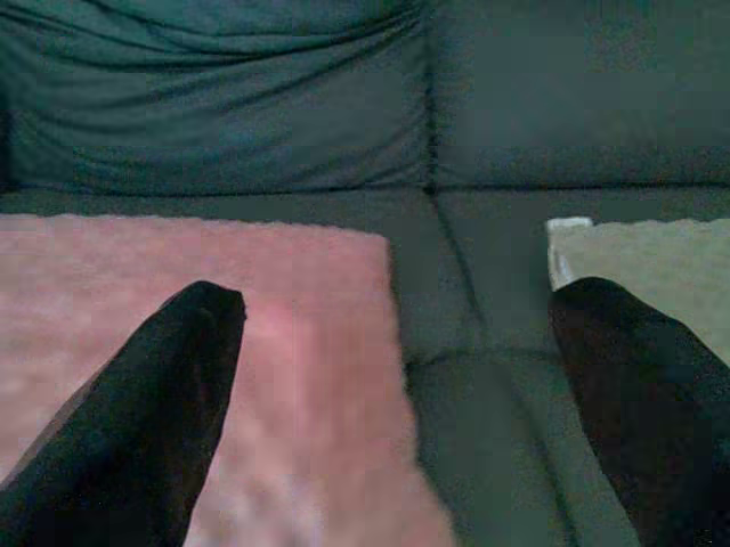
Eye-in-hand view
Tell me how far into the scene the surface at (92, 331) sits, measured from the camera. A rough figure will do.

Roughly 20 centimetres from the viewpoint.

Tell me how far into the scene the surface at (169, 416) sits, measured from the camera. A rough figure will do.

Roughly 6 centimetres from the viewpoint.

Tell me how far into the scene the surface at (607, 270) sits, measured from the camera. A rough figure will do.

Roughly 30 centimetres from the viewpoint.

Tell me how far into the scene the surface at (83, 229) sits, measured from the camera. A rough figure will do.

Roughly 27 centimetres from the viewpoint.

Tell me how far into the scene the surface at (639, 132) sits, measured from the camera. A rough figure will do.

Roughly 50 centimetres from the viewpoint.

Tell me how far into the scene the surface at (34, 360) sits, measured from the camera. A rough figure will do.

Roughly 18 centimetres from the viewpoint.

